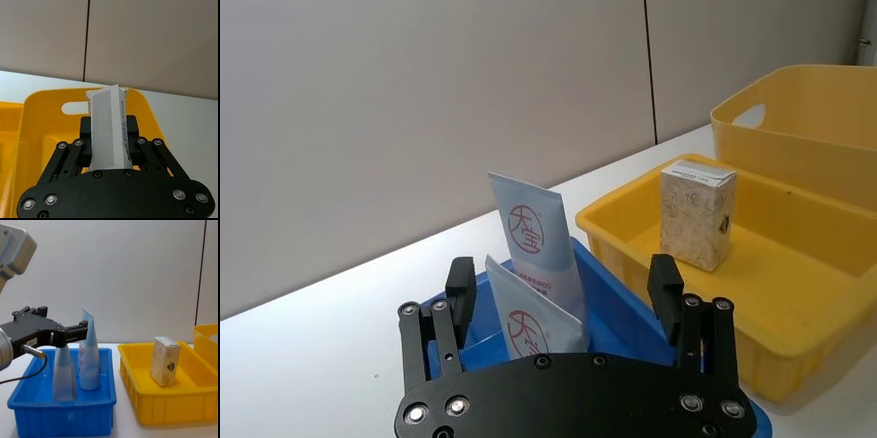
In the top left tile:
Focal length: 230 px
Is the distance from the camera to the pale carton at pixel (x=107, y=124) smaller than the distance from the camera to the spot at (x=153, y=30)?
yes

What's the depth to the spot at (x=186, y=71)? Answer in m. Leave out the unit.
0.534

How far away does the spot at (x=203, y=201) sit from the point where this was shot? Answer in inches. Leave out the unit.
4.1

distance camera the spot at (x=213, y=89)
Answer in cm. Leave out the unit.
57.8

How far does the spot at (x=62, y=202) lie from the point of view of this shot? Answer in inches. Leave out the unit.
4.2

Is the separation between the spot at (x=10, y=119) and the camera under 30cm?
no

